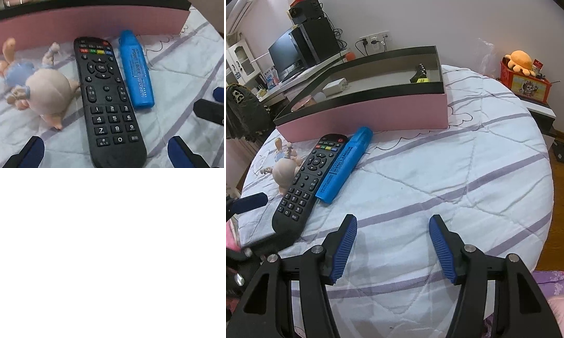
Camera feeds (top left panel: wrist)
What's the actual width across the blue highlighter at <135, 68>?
26 millimetres.
